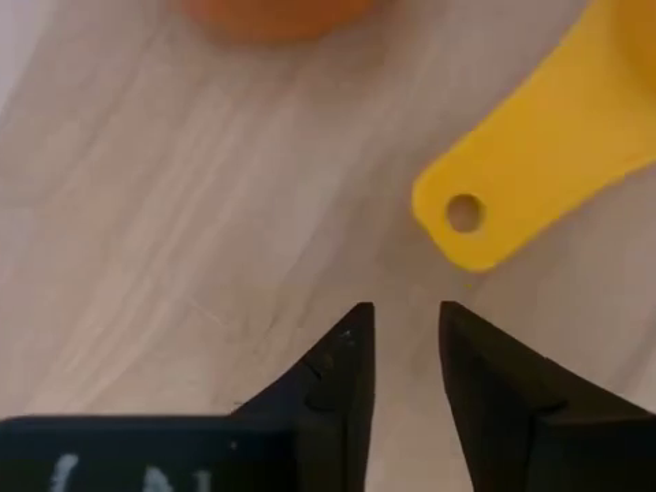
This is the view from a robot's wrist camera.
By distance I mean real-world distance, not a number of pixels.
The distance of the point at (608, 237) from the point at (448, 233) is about 4.7 centimeters.
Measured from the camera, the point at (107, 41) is 13.0 centimeters away.
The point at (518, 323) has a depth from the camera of 12.2 centimeters.
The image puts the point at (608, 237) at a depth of 11.8 centimeters.
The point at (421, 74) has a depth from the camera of 12.1 centimeters.
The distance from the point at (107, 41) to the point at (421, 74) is 8.9 centimeters.
